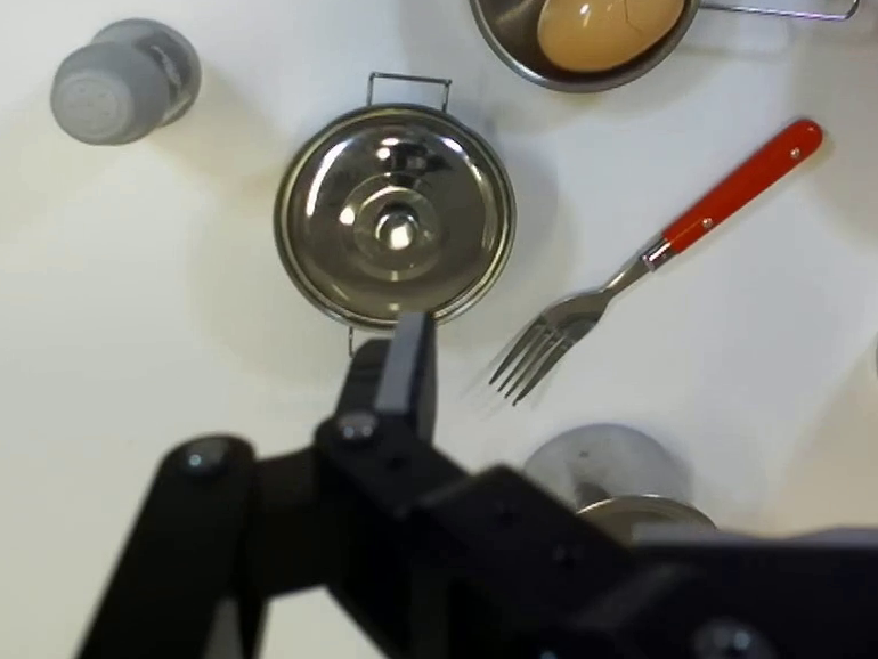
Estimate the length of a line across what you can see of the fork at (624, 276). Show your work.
Physical size ≈ 19.5 cm
Opposite edges: (495, 387), (810, 120)
Apparent size = √((810 - 495)² + (387 - 120)²) = 413 px
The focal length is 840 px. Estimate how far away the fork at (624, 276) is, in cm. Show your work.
Distance = focal length · physical size / apparent size = 840 · 19.5 / 413 = 39.7 cm
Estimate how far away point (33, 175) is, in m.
0.360
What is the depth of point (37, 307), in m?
0.378
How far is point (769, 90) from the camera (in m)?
0.382
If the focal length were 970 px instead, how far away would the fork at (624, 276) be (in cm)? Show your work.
Distance = focal length · physical size / apparent size = 970 · 19.5 / 413 = 45.8 cm
